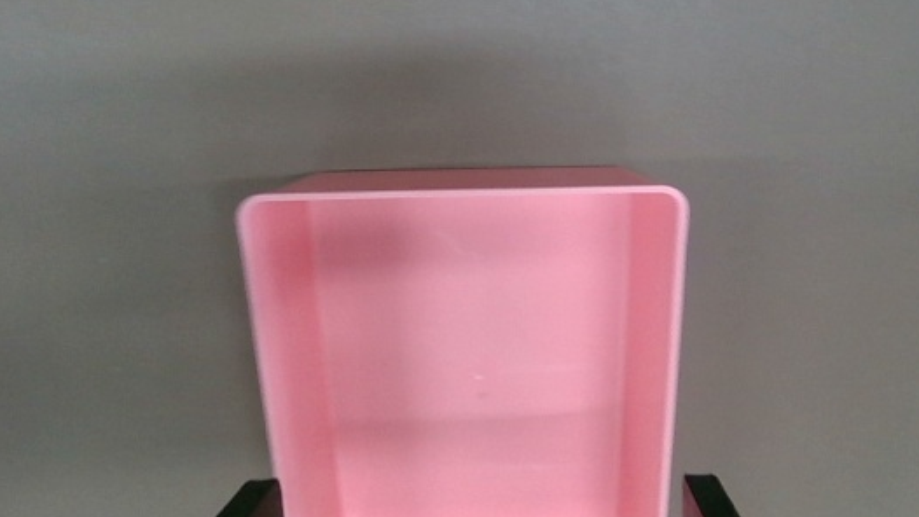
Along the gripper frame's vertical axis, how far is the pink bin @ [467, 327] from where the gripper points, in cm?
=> down: 4.0 centimetres
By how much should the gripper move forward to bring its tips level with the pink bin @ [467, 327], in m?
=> 0.325 metres
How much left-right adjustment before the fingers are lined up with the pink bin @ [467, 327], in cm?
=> left: 3.0 centimetres
